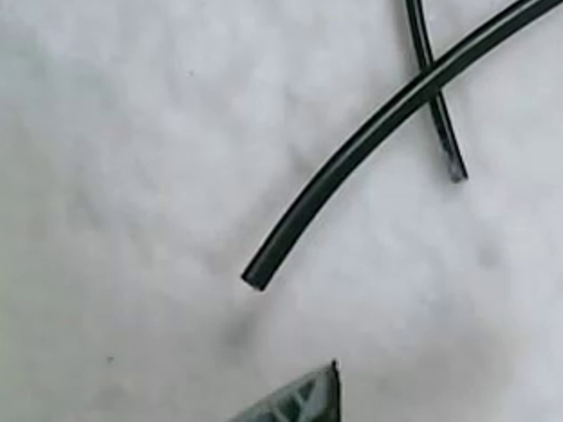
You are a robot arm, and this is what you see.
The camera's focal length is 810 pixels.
What's the depth of point (x=374, y=376) in this frame?
Options: 15.9 centimetres | 25.8 centimetres | 41.9 centimetres | 67.9 centimetres
15.9 centimetres
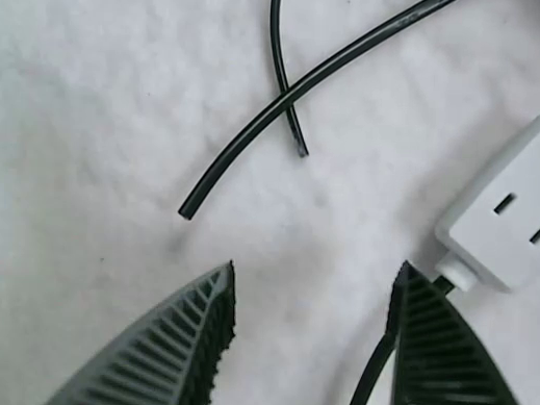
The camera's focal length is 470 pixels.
What's the depth of point (x=257, y=393) in this frame?
Options: 4.0 centimetres | 10.1 centimetres | 15.9 centimetres | 6.4 centimetres
15.9 centimetres
